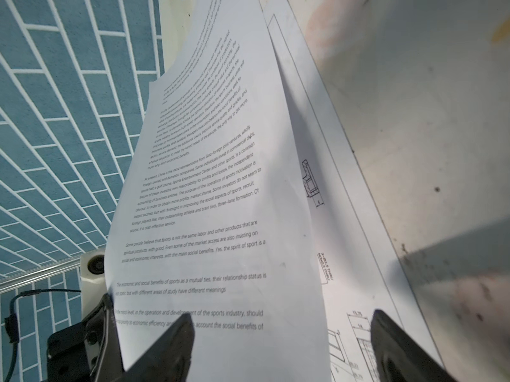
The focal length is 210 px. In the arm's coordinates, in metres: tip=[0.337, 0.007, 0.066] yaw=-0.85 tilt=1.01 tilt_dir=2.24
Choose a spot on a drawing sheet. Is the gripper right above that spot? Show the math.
Drawing sheet: pixel (364, 281)
Spot straight below the gripper: (354, 274)
Offset right in the image ≈ 0.006 m
Offset up in the image ≈ 0.000 m
Image right, in the arm's axes = (cos(yaw), sin(yaw)) = (cos(-0.85), sin(-0.85)) = (0.660, -0.751)
Image up, in the arm's axes = (-sin(yaw), cos(yaw)) = (0.751, 0.660)
Move = offset right * image right + offset up * image up = 0.006 * (0.660, -0.751) + 0.000 * (0.751, 0.660) = (0.004, -0.005) m
Target = tip + move = (0.337, 0.007) + (0.004, -0.005) = (0.341, 0.002) m
Distance to move = sqrt(0.004^2 + (-0.005)^2) = 0.006 m
Lined up (within 0.02 m)? 0.006 < 0.02, so yes
